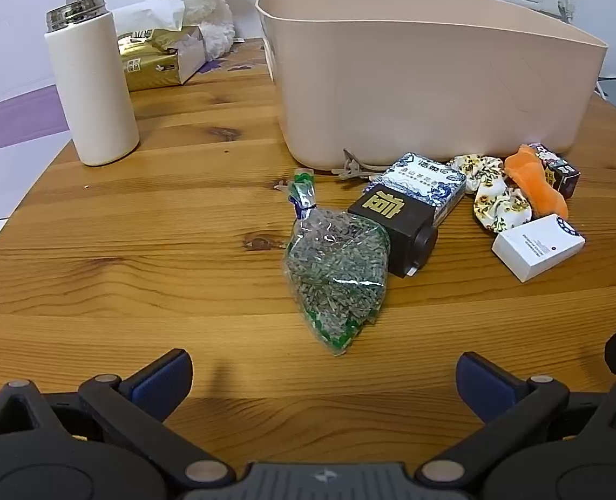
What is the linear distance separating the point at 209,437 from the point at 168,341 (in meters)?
0.058

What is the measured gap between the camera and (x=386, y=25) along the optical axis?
0.686ft

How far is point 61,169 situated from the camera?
34.1 centimetres

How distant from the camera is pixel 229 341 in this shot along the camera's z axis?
0.192 m

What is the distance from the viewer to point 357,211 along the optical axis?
212mm

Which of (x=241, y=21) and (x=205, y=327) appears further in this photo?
(x=241, y=21)

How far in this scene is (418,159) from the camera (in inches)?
10.45

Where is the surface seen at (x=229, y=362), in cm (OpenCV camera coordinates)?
(-3.7, 5.3, 18.2)

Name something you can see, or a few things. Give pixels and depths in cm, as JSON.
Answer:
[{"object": "white flask", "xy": [92, 84], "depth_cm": 28.4}, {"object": "round wooden table", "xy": [120, 257], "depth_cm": 24.1}]

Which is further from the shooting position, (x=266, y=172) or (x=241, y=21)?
(x=241, y=21)

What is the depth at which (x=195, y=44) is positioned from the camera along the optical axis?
50.3 cm

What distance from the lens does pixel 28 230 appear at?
0.271 meters

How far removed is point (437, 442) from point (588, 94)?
0.307 metres

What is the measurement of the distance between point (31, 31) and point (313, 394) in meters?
0.757

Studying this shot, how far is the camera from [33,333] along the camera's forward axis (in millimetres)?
195

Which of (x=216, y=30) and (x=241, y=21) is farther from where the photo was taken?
(x=241, y=21)

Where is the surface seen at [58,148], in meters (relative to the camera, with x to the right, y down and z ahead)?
(-0.473, -0.192, 0.637)

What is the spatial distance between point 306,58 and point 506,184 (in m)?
0.154
